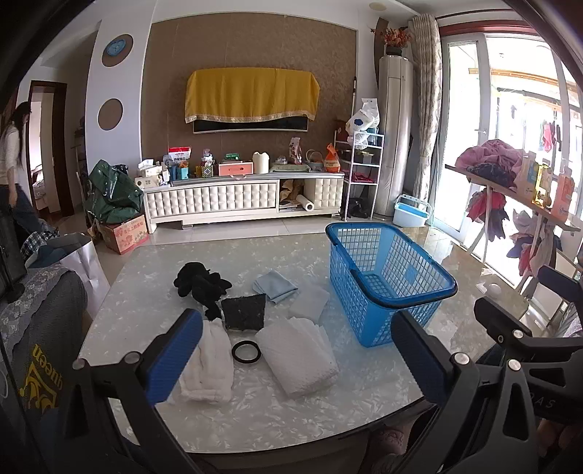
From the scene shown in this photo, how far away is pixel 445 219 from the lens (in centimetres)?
188.7

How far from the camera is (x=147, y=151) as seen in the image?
155.3 centimetres

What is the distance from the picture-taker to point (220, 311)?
0.397m

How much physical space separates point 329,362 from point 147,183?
1675 mm

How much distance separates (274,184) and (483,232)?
148.1cm

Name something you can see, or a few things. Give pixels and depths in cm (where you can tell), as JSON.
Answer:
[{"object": "black cloth", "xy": [244, 312], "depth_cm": 39.8}, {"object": "person", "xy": [11, 164]}, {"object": "empty blue mesh basket", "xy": [386, 277]}, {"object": "TV cabinet", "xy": [241, 199], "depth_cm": 168.5}, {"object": "blue cloth", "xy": [274, 286], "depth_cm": 47.6}, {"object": "black ring", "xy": [246, 352]}]

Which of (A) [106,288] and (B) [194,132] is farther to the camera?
(B) [194,132]

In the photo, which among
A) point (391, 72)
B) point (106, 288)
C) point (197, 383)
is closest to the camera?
point (197, 383)

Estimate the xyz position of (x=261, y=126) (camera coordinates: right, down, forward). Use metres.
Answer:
(-0.283, -1.012, 1.707)

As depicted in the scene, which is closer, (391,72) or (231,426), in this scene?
(231,426)

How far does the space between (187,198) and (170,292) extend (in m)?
1.323

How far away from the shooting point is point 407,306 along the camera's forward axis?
25.6cm

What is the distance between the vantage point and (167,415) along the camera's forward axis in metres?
0.204

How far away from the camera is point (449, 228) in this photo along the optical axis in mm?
1846

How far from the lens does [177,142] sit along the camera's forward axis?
1.604 m

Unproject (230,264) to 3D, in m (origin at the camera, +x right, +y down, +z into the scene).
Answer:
(-0.163, 0.050, 0.548)

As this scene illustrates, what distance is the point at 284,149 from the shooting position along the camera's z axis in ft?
6.174

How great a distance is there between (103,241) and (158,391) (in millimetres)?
2031
